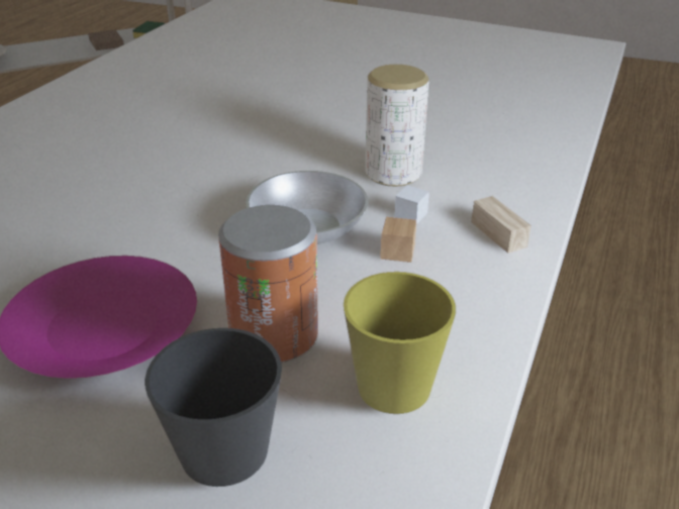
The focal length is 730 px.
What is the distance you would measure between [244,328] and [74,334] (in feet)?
0.499

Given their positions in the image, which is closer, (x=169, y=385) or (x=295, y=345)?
(x=169, y=385)

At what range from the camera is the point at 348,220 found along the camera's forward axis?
752mm

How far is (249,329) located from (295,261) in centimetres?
7.4

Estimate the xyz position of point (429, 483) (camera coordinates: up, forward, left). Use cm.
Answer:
(-15.6, 49.9, -6.2)

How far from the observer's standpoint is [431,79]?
1.092 metres

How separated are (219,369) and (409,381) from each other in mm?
135

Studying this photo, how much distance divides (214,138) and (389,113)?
0.257 meters

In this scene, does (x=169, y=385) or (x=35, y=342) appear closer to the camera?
(x=169, y=385)

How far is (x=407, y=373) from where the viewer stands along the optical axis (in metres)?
0.515

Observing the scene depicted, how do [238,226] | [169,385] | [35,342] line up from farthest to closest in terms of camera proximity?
[35,342], [238,226], [169,385]

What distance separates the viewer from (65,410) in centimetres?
55.4

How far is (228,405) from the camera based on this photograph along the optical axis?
1.765 feet

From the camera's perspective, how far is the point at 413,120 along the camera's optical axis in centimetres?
78.3

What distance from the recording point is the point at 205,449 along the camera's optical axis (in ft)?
1.522

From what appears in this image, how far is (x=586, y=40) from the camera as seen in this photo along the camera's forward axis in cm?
124.0

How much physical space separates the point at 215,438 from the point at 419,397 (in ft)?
0.532

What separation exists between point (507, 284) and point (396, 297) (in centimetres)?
16.2

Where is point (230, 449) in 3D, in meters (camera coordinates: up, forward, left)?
(-0.124, 0.468, 0.069)

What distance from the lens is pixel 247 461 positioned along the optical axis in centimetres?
48.6

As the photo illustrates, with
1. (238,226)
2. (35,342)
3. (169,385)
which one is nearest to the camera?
(169,385)

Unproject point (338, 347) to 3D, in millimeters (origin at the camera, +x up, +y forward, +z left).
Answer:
(-78, 610, 0)
